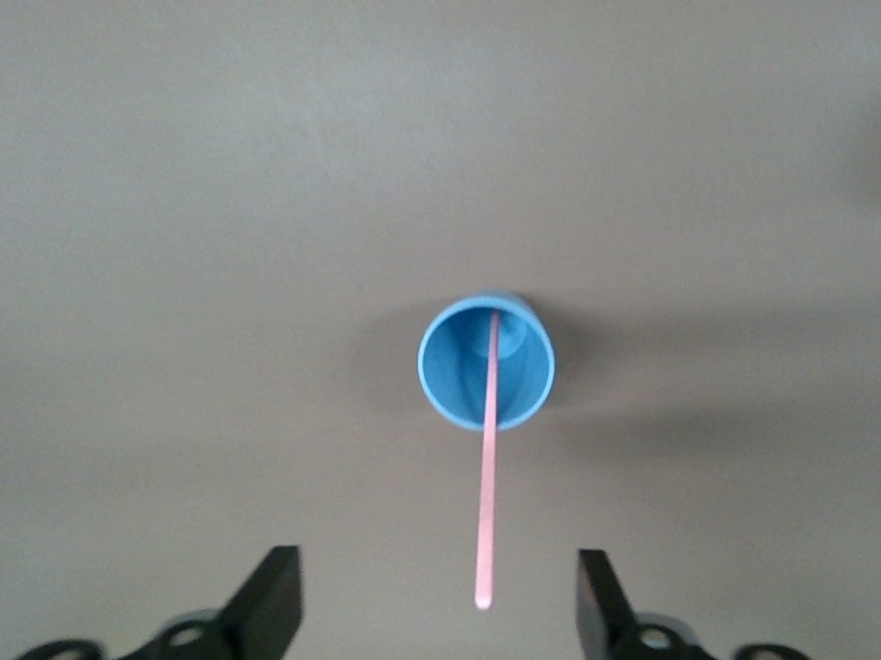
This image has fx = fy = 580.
[INFO] fingertip plane to the blue cup: 25.5 centimetres
[INFO] Camera frame vertical offset sign from the gripper axis for the blue cup: Up
